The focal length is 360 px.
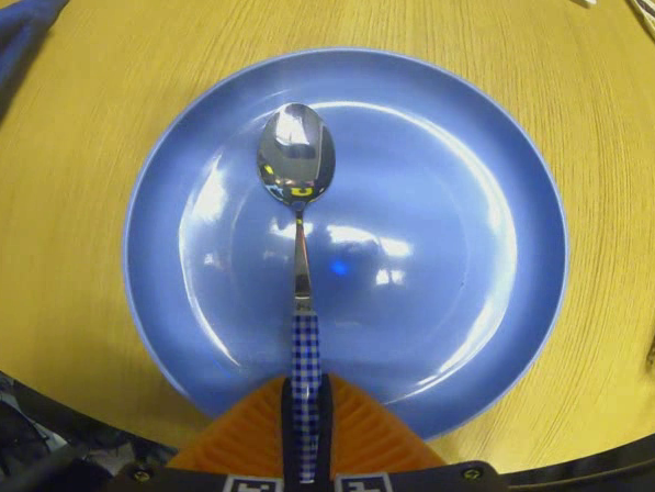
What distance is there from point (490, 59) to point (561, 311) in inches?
7.30

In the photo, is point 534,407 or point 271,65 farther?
point 534,407

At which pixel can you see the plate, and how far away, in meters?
[476,163], 0.170 meters

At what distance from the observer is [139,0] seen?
0.182 meters

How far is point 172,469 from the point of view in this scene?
0.065 meters

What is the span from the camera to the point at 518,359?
5.89 inches

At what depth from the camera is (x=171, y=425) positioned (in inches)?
6.54

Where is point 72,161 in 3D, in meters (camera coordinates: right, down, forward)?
(-0.154, -0.059, 0.174)

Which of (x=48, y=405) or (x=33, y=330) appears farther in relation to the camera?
(x=48, y=405)

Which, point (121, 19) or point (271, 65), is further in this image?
point (121, 19)

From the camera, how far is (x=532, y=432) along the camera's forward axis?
175 millimetres

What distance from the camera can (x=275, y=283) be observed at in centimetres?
16.5

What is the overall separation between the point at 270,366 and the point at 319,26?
0.223 m

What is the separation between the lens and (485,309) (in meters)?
0.167

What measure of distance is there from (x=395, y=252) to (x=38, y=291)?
21.3cm

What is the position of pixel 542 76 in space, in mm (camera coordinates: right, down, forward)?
(150, -132, 188)

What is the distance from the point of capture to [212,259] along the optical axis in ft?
0.533

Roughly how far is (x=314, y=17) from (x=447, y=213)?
162 millimetres
